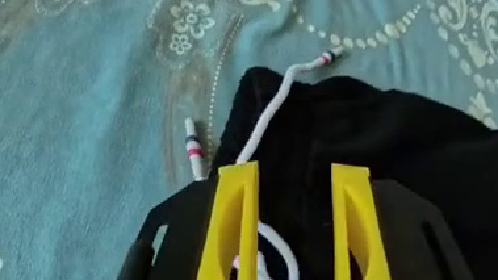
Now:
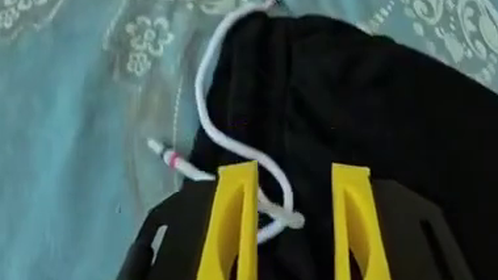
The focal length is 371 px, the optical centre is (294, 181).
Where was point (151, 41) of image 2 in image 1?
[193, 24]
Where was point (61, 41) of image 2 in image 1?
[107, 17]
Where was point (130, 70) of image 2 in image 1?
[172, 49]
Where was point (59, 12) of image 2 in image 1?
out of view
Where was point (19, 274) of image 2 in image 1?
[49, 232]
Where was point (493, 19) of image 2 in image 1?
out of view
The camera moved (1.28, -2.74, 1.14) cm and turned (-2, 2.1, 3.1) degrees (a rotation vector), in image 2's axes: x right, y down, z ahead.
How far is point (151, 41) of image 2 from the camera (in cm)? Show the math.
Same point in image 1: (193, 24)
Lens distortion: too large to triangulate
Depth by eye: about 29.9 cm
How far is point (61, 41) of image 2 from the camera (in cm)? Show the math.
Same point in image 1: (107, 17)
Lens distortion: too large to triangulate
Depth by eye: about 26.4 cm
